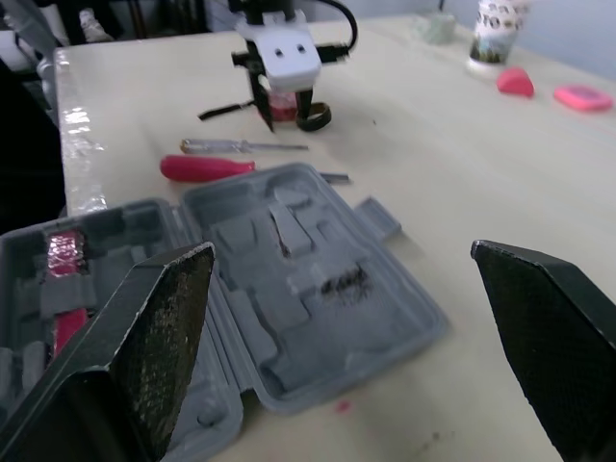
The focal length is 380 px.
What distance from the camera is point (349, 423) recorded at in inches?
7.83

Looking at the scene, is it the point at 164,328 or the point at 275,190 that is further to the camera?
the point at 275,190

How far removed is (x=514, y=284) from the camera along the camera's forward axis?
83 millimetres

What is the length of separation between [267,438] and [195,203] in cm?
18.8

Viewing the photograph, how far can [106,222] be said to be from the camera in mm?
288

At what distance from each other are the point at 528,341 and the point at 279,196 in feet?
0.837

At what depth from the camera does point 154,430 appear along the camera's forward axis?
64 millimetres

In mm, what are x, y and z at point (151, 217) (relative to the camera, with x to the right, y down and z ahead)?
(-121, -11, 294)

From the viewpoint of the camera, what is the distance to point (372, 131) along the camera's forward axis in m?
0.430

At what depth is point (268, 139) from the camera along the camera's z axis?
0.411m

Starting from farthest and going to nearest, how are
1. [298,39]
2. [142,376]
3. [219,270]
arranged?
1. [298,39]
2. [219,270]
3. [142,376]

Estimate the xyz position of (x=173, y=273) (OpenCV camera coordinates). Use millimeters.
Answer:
(-26, 8, 73)

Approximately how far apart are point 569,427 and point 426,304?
0.174 metres

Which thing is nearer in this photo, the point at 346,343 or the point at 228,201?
the point at 346,343

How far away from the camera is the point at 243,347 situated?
210 millimetres

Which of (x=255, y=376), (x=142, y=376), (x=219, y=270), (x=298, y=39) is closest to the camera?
(x=142, y=376)

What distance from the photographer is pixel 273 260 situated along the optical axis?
10.64 inches

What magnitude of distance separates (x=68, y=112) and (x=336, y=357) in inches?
18.04

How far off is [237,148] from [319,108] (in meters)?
0.106

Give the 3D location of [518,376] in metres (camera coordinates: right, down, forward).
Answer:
(0.046, 0.032, 0.082)

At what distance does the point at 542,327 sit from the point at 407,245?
222 mm

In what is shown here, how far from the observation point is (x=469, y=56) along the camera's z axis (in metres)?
0.585

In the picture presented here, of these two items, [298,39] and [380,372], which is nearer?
[380,372]
